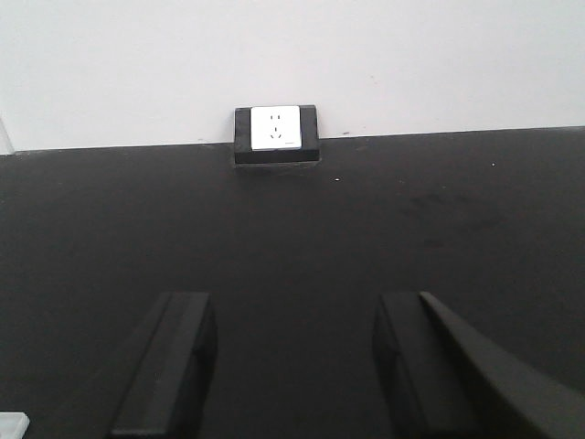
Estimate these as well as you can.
Measured from the camera, point column 350, row 319 is 19.2 inches away.
The actual distance between point column 207, row 39 and point column 470, row 26 is close to 16.9 inches.
Point column 359, row 201 has a depth from the camera of 26.4 inches.
